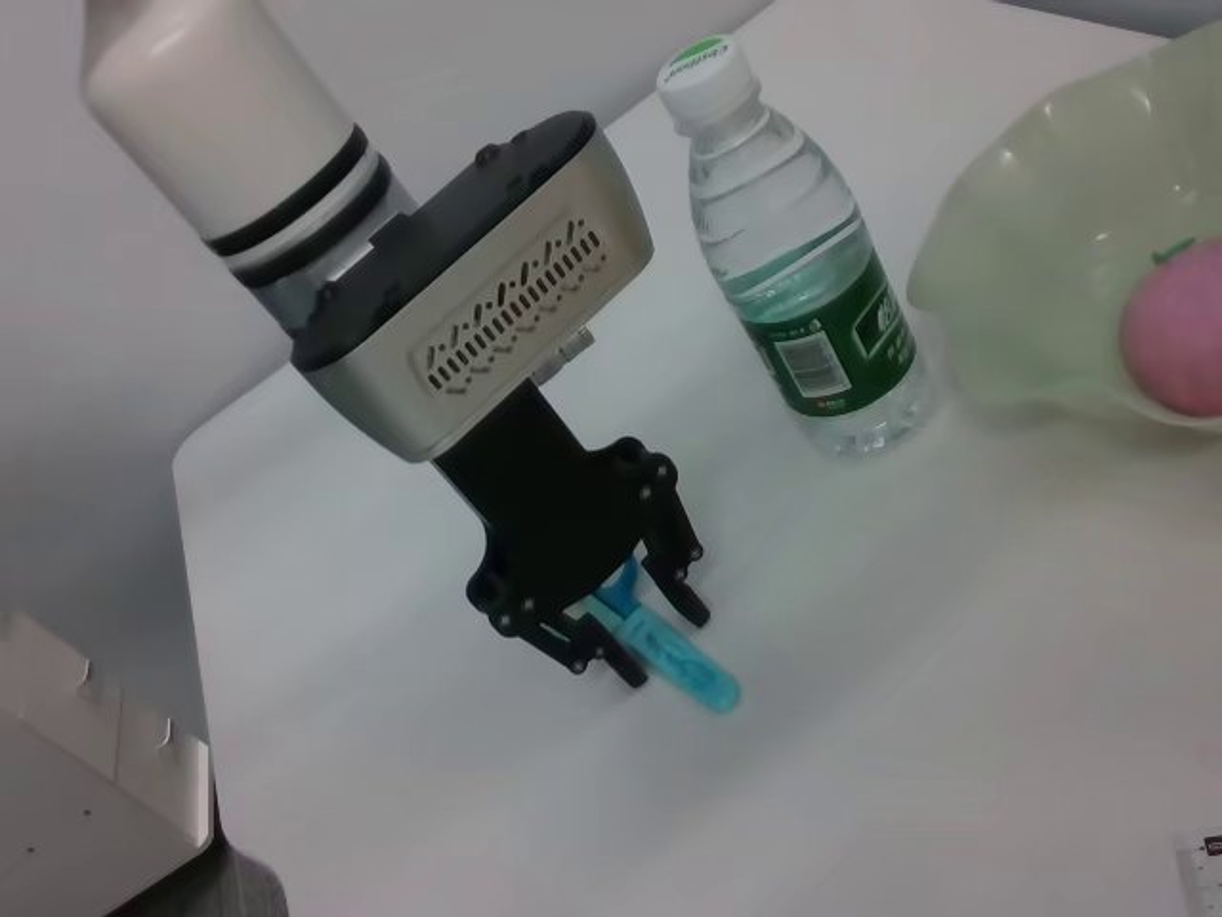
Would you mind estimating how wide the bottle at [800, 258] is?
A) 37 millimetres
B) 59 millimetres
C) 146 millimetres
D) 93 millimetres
B
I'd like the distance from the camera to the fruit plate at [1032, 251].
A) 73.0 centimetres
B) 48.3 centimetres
B
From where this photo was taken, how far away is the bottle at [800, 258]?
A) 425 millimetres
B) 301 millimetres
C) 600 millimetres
A
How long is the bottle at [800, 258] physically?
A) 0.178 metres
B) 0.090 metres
A
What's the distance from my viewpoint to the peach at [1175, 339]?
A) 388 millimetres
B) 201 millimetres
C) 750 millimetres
A
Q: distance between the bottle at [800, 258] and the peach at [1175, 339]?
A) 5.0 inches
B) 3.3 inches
A
